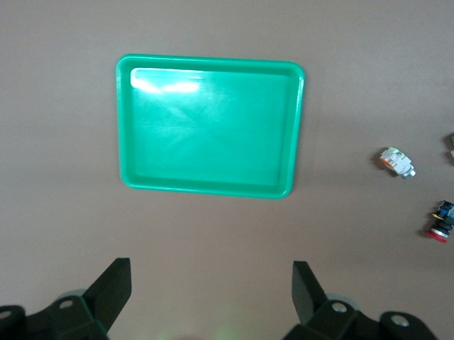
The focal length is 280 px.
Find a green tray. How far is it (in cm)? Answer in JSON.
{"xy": [208, 125], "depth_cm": 53.2}
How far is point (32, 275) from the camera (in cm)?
64.7
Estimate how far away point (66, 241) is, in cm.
61.7
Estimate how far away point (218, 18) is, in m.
0.484
